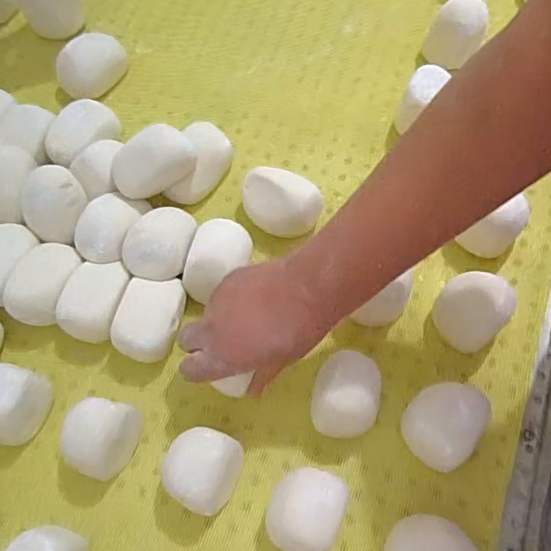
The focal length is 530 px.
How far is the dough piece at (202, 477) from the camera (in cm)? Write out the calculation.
Edges: (218, 430), (184, 507)
Real size ≈ 6.5 cm
Size in pixels = √((218 − 184)² + (507 − 430)²) = 84 px
Distance = focal length × real size ÷ size in pixels = 530 × 6.5 ÷ 84 = 41.0 cm
